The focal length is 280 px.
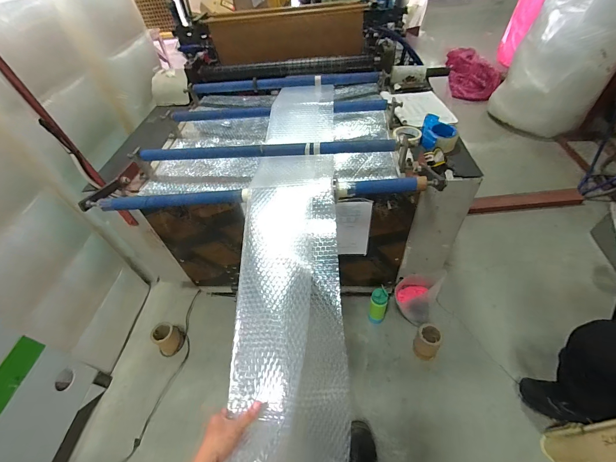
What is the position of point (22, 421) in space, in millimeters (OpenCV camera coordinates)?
(-930, 621, 924)

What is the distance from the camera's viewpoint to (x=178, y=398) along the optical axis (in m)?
1.27

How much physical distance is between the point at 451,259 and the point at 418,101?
0.94 meters

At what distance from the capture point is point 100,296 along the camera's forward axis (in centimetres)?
126.7

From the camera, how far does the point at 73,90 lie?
45.76 inches

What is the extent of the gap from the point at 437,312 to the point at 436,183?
0.93 meters

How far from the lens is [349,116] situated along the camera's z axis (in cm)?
112.9

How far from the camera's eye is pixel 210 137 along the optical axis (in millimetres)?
1123

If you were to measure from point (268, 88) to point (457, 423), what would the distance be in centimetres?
162.8

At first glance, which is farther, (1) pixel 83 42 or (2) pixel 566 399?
(1) pixel 83 42

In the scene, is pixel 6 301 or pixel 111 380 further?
pixel 111 380

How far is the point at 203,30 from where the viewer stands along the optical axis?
133.5 centimetres

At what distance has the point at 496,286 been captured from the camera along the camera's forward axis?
4.723 feet

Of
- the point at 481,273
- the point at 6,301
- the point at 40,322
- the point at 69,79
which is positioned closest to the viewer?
the point at 6,301

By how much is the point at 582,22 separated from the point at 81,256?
302.9cm

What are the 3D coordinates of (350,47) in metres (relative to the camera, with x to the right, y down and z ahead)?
(0.195, -0.834, 1.287)

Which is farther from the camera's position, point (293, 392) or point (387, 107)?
point (387, 107)

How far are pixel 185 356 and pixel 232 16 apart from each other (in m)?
1.59

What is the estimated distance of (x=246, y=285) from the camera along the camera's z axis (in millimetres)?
604

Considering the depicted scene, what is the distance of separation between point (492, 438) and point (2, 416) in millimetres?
1644

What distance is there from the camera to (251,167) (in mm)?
975

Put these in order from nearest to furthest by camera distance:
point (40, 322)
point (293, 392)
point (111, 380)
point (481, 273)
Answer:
point (293, 392), point (40, 322), point (111, 380), point (481, 273)

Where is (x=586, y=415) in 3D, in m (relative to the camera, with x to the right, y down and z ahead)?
(0.852, 0.566, 0.868)
